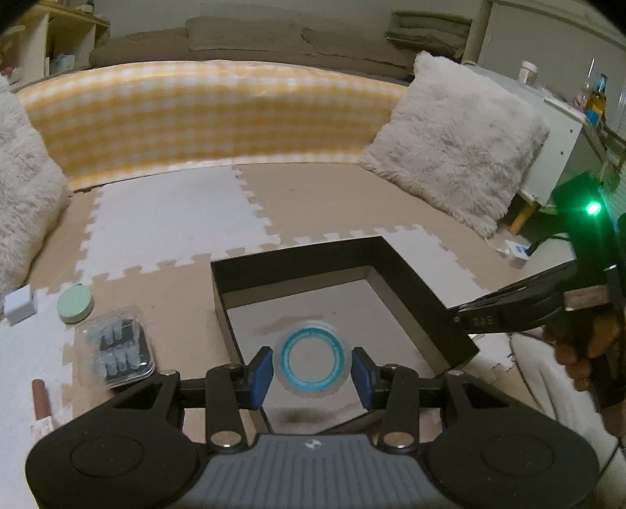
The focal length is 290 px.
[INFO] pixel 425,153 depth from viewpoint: 551 mm
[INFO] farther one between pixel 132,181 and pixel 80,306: pixel 132,181
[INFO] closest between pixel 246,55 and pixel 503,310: pixel 503,310
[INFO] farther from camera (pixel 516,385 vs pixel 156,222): pixel 156,222
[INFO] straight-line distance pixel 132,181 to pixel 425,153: 618 mm
